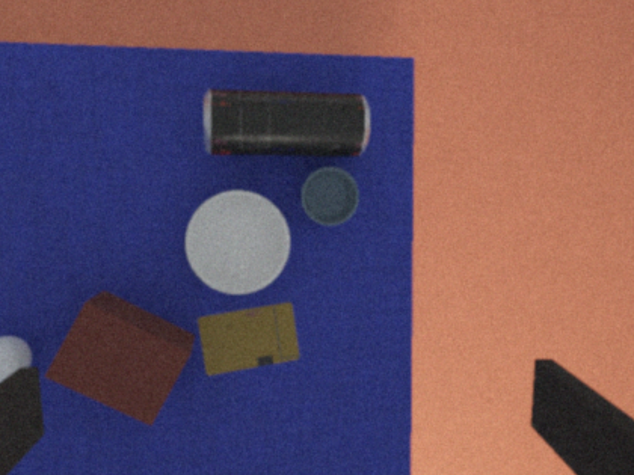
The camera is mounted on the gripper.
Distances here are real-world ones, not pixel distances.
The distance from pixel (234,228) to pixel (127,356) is 139 millimeters.
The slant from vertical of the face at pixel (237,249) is 90 degrees.
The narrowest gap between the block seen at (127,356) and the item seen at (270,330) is 4 millimeters.
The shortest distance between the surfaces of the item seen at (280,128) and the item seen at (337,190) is 9 millimeters.
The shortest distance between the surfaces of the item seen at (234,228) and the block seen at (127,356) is 48 millimeters.
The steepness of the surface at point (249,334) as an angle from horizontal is 0 degrees.
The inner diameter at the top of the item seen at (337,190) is 47 millimeters.
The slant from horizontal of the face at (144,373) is 0 degrees.
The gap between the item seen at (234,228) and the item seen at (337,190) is 20 millimeters.
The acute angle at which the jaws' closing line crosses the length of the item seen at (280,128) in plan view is 1 degree.
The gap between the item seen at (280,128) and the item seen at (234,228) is 30 millimeters.
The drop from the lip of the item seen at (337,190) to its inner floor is 17 millimeters.
